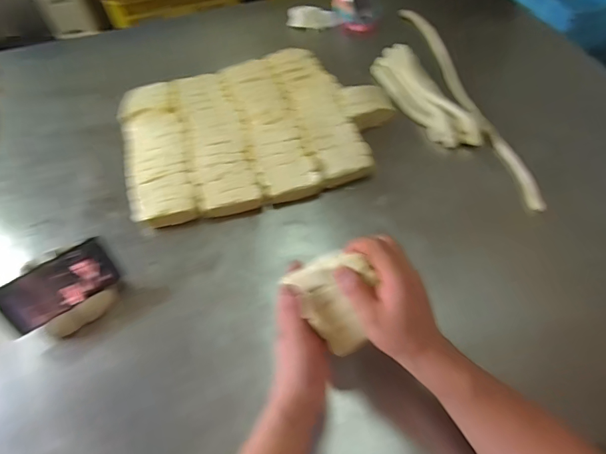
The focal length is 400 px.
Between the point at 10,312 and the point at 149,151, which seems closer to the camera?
the point at 10,312

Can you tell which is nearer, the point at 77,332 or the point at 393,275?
the point at 393,275

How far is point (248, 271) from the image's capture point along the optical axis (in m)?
0.638

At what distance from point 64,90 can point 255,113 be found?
53.5 cm

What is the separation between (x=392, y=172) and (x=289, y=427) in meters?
0.491

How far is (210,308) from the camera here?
1.986 feet

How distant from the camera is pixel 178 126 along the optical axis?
76.0cm

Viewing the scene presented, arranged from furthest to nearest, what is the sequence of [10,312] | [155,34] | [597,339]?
1. [597,339]
2. [155,34]
3. [10,312]

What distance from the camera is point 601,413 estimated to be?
1.457m

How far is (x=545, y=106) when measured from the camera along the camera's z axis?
3.296 feet

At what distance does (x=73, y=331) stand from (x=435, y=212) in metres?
0.605

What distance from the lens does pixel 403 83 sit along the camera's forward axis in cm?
82.2

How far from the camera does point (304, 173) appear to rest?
2.253ft

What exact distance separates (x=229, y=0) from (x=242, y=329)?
195.3 cm

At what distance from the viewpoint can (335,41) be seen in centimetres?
106.0

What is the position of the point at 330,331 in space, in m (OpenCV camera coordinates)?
(0.032, 0.122, 0.464)

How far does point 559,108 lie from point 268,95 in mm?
716

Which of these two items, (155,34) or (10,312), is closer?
(10,312)

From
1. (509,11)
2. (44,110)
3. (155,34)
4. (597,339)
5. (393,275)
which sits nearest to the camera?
(393,275)

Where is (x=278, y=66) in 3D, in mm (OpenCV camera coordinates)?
(-53, -342, 847)

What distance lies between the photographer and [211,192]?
2.220 ft

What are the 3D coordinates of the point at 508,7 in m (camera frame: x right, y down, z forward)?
(0.538, -0.575, 1.039)

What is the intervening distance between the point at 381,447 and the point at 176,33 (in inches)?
48.81
